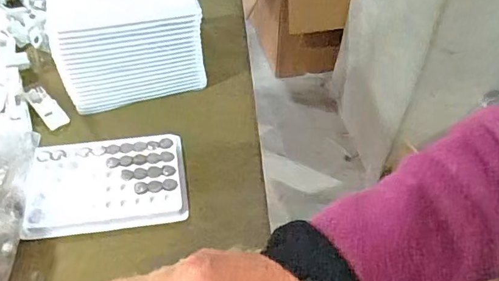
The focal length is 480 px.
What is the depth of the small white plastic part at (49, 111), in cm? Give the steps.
Endpoints: (31, 88), (61, 127)
Physical size: about 4.8 cm
Size in the image = sqrt((61 - 31)^2 + (127 - 88)^2) = 49 px
Distance from the camera = focal length * physical size / size in the image = 480 * 4.8 / 49 = 47.0 cm
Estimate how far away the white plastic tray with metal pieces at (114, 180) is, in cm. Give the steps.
Endpoints: (26, 195), (185, 178)
Physical size: about 13.4 cm
Size in the image = sqrt((185 - 26)^2 + (195 - 178)^2) = 160 px
Distance from the camera = focal length * physical size / size in the image = 480 * 13.4 / 160 = 40.2 cm
